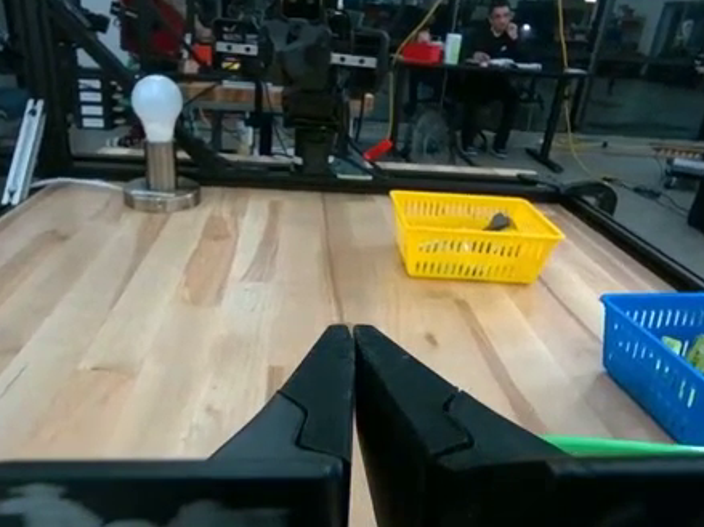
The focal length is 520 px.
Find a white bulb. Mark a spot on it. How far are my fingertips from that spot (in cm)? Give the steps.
Where the fingertips would meet: pixel (361, 352), depth ≈ 10.9 cm
White bulb: pixel (156, 90), depth ≈ 60.6 cm
Ahead = object depth - fingertip depth = 60.6 - 10.9 = 49.7 cm
Right of the fingertips ≈ -19.0 cm
Down from the fingertips ≈ -22.0 cm
Total distance = √(ahead² + right² + down²) = √(49.7² + (-19.0)² + (-22.0)²) = 57.6 cm
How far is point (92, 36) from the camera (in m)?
0.650
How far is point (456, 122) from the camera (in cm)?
370.6
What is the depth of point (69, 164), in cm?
72.3
